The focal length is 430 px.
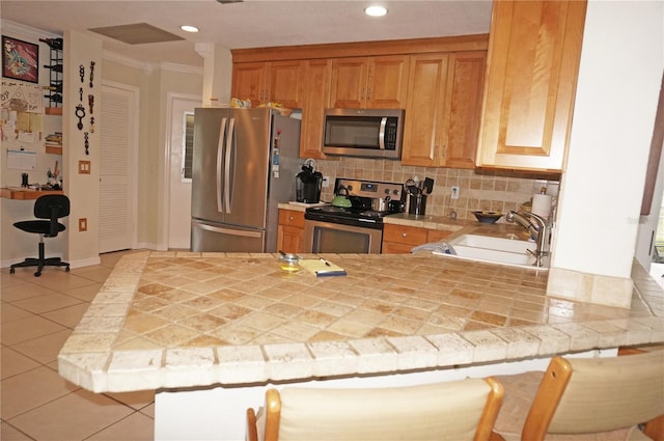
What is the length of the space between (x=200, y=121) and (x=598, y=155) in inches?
141

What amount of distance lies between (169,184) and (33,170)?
1.58 m

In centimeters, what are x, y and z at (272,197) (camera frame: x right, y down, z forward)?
(-54, -21, 390)

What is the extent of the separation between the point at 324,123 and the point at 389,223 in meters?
1.20

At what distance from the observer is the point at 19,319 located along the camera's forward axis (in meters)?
3.21

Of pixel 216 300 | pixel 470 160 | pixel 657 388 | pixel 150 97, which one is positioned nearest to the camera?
pixel 657 388

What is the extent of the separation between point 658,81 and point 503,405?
1.09 meters

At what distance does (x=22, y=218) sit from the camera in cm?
459

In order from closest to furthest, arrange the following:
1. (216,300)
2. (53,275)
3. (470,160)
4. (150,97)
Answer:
(216,300)
(470,160)
(53,275)
(150,97)

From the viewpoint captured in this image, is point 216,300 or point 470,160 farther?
point 470,160

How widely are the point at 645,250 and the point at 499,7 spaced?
2.67 m

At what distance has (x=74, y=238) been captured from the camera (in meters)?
4.63

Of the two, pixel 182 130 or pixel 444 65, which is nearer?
pixel 444 65

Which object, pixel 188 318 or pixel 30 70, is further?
pixel 30 70

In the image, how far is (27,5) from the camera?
3686 millimetres

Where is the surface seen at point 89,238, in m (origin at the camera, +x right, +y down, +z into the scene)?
(-2.72, 0.20, 4.80)

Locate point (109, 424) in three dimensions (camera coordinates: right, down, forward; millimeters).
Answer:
(-1089, 1000, 2090)

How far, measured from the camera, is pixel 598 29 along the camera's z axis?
1.37 metres

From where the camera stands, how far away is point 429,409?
71 cm

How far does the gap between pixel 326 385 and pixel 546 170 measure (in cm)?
115

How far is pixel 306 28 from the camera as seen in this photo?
355 centimetres

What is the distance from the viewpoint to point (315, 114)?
4059mm

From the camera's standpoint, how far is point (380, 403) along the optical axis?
0.69 metres
